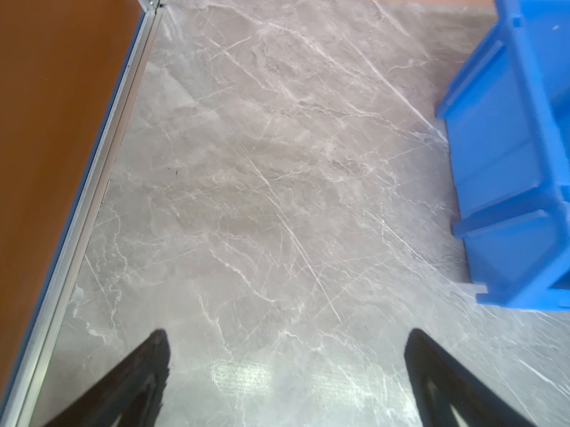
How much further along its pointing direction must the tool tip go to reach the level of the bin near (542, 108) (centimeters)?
11.7
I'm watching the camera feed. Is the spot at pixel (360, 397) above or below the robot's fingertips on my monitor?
below
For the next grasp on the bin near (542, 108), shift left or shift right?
right
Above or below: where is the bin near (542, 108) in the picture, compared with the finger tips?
above
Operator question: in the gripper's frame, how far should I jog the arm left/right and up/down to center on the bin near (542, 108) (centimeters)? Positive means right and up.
17.8, 6.7
